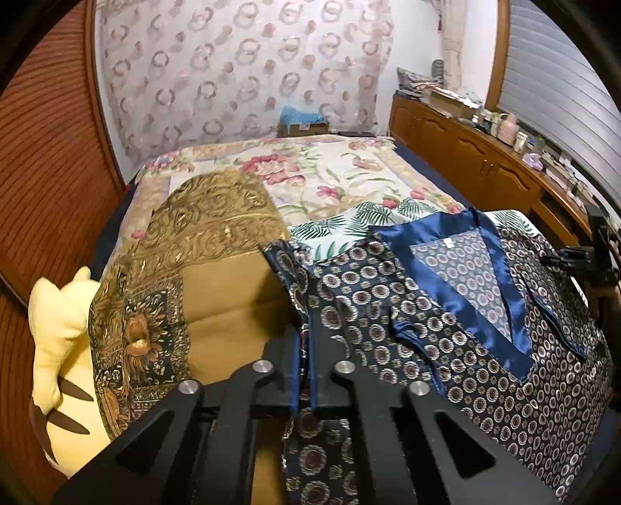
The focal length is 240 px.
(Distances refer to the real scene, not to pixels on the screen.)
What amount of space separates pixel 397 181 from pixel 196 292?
0.966 m

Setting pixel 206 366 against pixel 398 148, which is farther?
pixel 398 148

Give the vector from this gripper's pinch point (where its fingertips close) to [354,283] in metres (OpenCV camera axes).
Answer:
(0.048, -0.014, 0.089)

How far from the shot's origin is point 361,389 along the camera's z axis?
0.212ft

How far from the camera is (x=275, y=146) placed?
108.1 cm

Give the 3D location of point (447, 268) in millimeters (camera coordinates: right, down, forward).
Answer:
(165, 8, 241)

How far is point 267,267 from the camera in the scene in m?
0.163

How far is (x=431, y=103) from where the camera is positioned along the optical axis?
1326 millimetres

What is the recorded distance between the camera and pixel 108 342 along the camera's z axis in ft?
0.423

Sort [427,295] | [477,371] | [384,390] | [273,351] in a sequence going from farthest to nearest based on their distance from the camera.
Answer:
[427,295] > [477,371] > [273,351] > [384,390]

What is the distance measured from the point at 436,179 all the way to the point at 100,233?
142.6 cm

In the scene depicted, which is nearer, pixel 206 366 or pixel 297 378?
pixel 297 378

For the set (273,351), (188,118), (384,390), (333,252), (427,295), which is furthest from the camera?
(188,118)

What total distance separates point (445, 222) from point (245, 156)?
0.934 m

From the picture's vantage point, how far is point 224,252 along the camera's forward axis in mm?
168

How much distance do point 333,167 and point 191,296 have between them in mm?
929

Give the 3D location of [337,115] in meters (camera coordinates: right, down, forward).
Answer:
(0.271, -1.182, 1.683)

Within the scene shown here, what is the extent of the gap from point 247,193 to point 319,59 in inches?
71.58

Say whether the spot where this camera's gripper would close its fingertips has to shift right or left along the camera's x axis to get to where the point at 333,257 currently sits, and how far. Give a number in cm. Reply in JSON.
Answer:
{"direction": "right", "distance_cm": 3.0}

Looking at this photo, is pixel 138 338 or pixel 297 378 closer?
pixel 297 378

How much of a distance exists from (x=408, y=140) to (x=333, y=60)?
0.920 metres

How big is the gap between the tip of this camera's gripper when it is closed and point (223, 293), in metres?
0.054

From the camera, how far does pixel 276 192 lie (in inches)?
31.10

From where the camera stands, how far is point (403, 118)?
167.4 centimetres

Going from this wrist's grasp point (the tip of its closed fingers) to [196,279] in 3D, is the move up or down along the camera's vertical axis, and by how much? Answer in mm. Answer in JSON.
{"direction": "up", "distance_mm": 23}

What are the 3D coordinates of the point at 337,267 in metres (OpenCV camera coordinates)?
(0.033, 0.005, 0.231)

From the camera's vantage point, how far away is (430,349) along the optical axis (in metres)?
0.177
